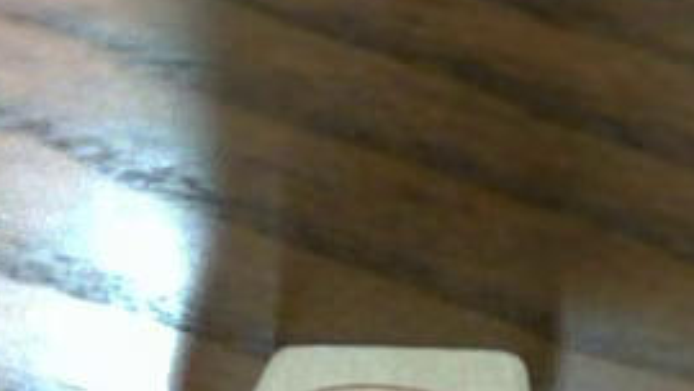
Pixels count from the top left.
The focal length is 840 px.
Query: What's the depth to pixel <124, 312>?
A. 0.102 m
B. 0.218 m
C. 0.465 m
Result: A
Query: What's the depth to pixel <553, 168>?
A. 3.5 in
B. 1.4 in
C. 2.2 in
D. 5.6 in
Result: A
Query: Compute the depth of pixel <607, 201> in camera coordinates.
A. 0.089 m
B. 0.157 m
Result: A
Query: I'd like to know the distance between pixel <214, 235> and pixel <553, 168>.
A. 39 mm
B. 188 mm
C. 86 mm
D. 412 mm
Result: A
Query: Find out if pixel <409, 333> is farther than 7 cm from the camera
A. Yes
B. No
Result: A
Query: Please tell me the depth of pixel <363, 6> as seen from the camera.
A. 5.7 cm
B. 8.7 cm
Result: B
